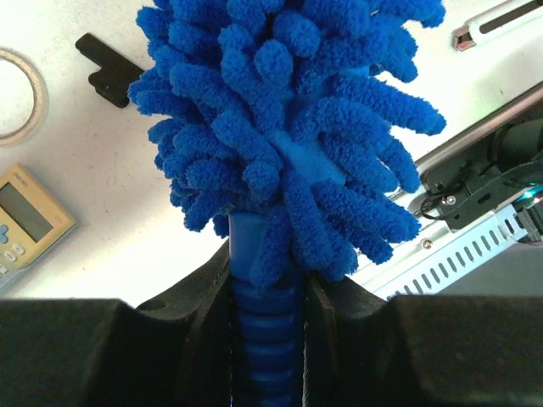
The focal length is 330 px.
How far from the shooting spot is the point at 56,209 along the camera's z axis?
31.5 cm

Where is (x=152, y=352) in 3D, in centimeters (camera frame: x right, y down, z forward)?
(-1.6, 2.0, 4.4)

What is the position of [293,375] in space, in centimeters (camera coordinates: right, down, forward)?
(0.6, 5.2, 10.0)

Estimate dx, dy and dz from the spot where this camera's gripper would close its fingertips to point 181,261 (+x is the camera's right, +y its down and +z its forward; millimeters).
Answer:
(-90, 42, 190)

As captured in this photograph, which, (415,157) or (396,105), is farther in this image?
(415,157)

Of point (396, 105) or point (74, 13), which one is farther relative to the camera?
point (74, 13)

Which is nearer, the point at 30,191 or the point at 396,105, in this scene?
the point at 396,105

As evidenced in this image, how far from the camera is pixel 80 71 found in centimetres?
32.3

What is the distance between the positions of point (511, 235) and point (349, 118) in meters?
0.370

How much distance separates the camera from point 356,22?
74mm

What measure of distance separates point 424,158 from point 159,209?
280 millimetres

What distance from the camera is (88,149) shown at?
32.8 centimetres

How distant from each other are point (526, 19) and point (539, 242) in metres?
0.235

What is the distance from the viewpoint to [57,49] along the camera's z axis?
32.1 cm

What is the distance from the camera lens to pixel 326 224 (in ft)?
0.314

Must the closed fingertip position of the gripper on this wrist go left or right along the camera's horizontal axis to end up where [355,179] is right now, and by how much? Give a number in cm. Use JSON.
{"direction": "right", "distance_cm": 2.5}

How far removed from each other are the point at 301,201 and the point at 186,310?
0.039 metres

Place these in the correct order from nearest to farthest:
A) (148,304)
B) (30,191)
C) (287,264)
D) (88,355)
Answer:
(88,355) → (148,304) → (287,264) → (30,191)

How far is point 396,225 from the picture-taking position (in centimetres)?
8.4

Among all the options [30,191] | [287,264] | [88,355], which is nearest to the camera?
[88,355]

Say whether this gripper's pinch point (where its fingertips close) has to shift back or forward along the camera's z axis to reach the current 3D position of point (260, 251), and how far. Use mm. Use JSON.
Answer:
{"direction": "back", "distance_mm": 54}

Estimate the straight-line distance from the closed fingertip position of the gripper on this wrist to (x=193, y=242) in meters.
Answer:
0.206

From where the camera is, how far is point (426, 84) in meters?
0.346

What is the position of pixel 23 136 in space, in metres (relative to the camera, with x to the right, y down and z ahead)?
(-0.240, -0.064, 0.318)

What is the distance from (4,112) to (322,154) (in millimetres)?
364

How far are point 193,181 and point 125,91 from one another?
275 millimetres

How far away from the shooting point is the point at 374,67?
0.090 metres
